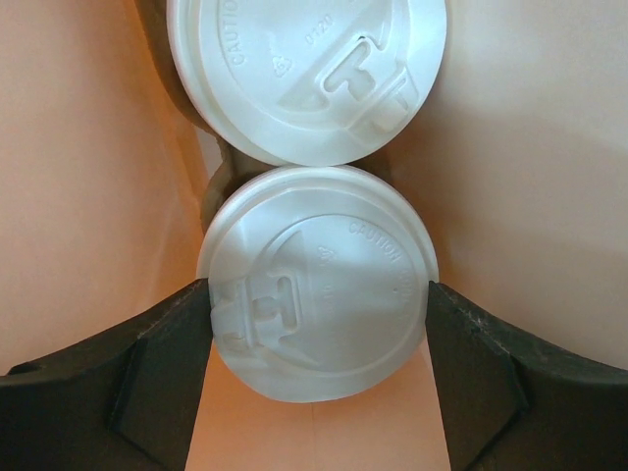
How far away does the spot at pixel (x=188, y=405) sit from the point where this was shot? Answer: ~12cm
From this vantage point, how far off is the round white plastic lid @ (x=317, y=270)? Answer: ~14cm
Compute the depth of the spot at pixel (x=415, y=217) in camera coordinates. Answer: ~14cm
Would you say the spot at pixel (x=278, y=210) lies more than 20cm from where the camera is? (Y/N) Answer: N
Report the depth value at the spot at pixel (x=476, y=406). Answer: ~9cm
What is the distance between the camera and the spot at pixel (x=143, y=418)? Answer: ~9cm
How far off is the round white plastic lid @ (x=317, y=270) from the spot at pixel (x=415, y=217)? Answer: ~4cm
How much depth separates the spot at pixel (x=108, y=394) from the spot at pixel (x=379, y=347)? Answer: ~7cm
